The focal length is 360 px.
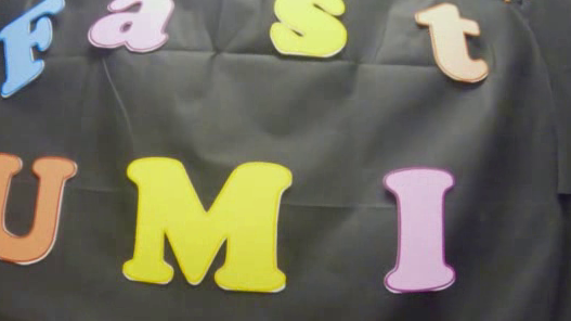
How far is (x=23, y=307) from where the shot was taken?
1.802 feet

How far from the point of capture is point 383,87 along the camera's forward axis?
0.788 m

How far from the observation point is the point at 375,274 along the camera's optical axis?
661 mm

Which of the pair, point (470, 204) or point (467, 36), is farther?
point (467, 36)

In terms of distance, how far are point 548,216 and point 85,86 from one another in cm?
122.7

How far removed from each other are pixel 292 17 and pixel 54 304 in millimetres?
959

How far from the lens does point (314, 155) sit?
0.736 m

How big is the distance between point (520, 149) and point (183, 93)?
2.764ft

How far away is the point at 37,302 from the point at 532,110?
53.57 inches

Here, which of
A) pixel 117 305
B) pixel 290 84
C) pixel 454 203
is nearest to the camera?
pixel 117 305

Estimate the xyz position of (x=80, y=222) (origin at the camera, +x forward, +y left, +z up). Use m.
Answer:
(0.637, 0.436, -0.143)

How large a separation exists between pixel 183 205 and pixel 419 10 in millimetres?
860

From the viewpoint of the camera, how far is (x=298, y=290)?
649 millimetres

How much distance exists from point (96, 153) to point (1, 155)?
28.6 centimetres

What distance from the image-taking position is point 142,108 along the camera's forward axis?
72.1 centimetres

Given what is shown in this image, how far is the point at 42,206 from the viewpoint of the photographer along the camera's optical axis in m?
0.631

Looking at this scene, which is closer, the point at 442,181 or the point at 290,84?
the point at 442,181

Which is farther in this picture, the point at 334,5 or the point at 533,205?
the point at 334,5

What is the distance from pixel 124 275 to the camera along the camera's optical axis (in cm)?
62.2

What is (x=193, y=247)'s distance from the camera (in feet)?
2.145

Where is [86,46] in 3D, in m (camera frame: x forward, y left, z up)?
(0.748, 0.506, 0.353)

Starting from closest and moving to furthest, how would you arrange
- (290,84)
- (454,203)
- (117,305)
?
(117,305)
(454,203)
(290,84)

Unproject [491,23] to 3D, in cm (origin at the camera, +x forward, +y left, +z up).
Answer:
(84.9, -64.0, 49.4)
